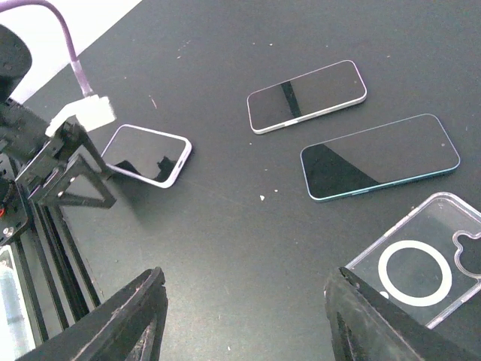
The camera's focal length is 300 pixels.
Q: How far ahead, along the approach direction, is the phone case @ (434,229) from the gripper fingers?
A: It's 15.4 centimeters.
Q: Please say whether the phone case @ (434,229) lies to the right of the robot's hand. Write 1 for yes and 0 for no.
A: 1
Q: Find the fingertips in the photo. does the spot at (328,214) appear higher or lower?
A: The spot at (328,214) is higher in the photo.
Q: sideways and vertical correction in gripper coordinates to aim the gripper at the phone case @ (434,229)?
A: Move the gripper 17.6 centimeters right and 8.5 centimeters down.
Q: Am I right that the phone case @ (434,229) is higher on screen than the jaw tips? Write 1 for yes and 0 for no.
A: 1.
